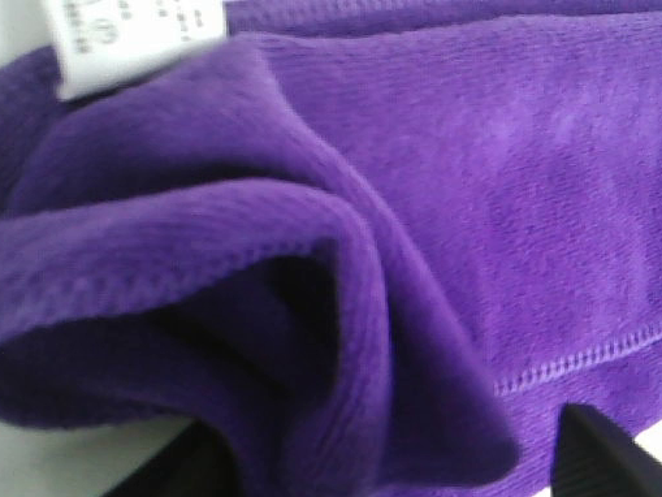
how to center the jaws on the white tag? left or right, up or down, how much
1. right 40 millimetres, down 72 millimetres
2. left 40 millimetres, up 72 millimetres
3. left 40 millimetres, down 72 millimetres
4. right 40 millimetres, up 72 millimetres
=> 2.
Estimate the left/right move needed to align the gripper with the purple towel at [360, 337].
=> left 5 millimetres
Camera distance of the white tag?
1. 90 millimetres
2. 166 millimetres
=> 1.
